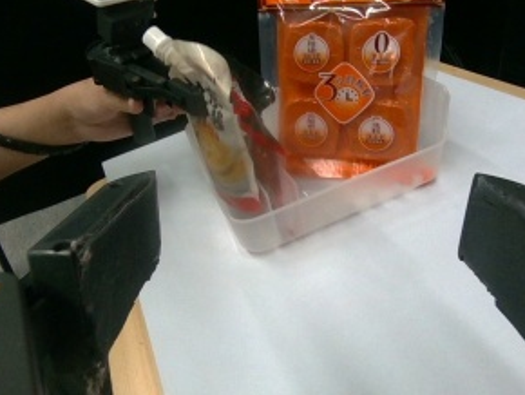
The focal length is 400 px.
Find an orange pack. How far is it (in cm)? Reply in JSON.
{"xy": [350, 11], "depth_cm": 37.1}
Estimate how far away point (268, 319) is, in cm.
31.0
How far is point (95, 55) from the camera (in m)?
0.365
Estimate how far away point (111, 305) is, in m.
0.068
